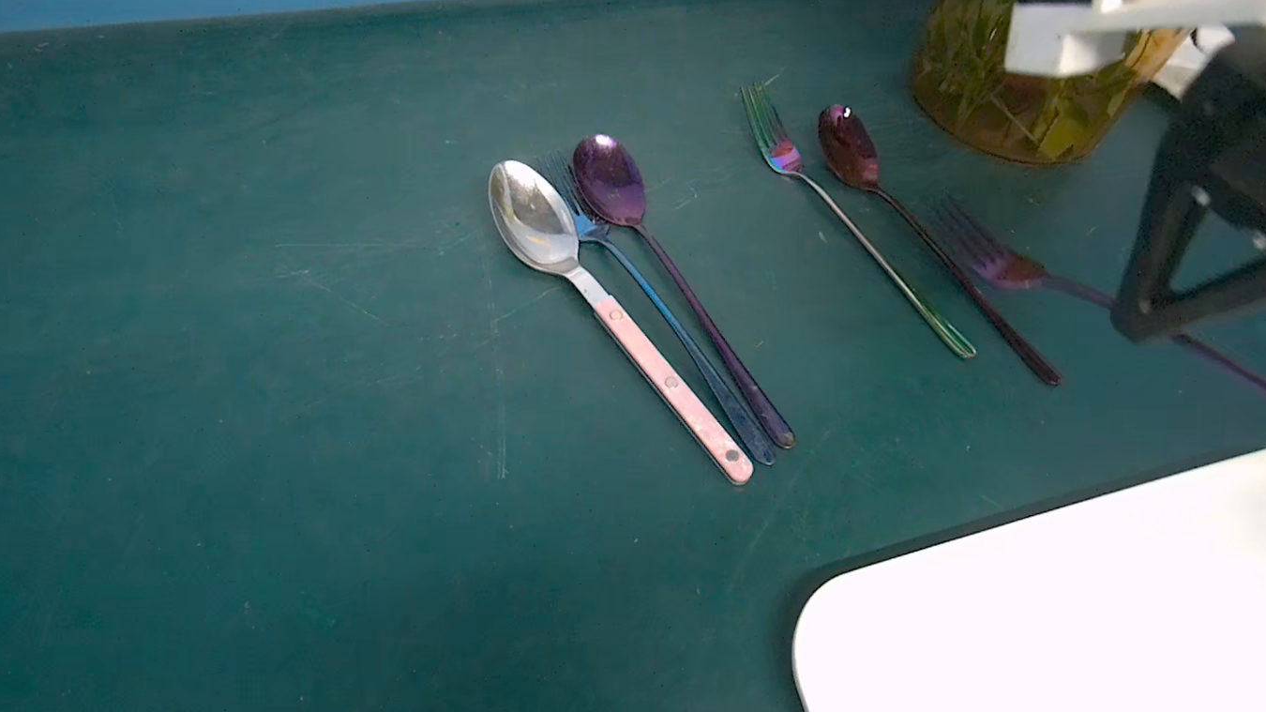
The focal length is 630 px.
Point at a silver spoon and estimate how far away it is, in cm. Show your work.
Location: (535, 219)
Endpoints: (492, 169), (743, 483)
Apparent span = √((743 - 492)² + (483 - 169)²) = 402 px
Physical span ≈ 20.2 cm
Distance from the camera = focal length × physical span / apparent span = 630 × 20.2 / 402 = 31.7 cm
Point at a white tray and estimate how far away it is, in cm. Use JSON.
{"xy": [1197, 657], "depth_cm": 27.1}
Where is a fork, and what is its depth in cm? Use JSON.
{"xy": [760, 109], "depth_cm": 41.9}
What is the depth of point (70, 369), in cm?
29.5
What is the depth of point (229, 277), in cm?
32.5
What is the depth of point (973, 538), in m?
0.286
